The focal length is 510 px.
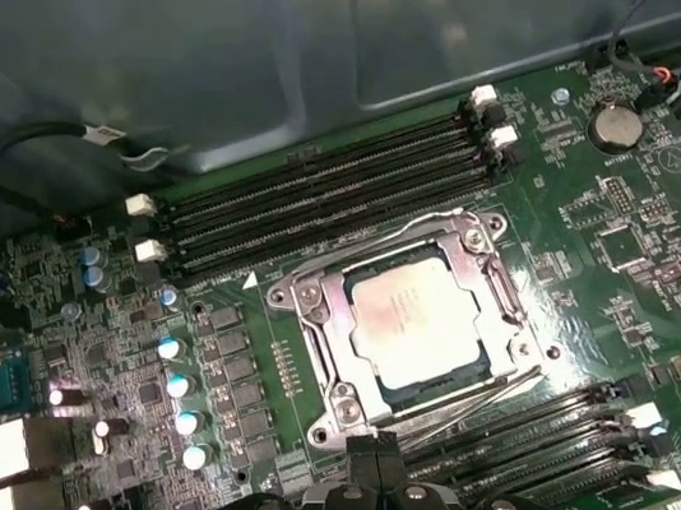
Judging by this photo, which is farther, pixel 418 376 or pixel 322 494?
pixel 418 376

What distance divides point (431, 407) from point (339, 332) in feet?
0.144

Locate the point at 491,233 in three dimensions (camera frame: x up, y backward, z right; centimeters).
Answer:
(0.9, -20.7, 6.2)

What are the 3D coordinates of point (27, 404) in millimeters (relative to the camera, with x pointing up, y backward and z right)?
(-58, -193, -121)

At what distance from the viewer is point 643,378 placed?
17.3 cm

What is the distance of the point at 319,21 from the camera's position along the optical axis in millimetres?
164

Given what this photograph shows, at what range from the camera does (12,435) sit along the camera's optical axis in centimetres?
16.3

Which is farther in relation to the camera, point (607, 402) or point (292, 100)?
point (292, 100)

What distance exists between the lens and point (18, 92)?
151mm

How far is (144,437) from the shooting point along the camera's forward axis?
19.0 centimetres

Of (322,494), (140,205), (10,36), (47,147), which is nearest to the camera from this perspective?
(322,494)

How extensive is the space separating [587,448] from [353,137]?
15.3cm

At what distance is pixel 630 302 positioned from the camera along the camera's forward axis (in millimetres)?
198

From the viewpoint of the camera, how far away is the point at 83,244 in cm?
21.3

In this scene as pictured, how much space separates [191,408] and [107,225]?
86 mm

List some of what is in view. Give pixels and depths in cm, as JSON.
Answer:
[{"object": "green motherboard", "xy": [600, 279], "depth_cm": 20.1}, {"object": "cpu", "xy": [416, 319], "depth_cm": 19.1}, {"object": "metal-framed socket", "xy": [316, 301], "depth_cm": 19.7}]

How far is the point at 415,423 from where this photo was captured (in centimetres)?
18.7

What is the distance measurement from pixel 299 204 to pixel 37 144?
9.7 cm
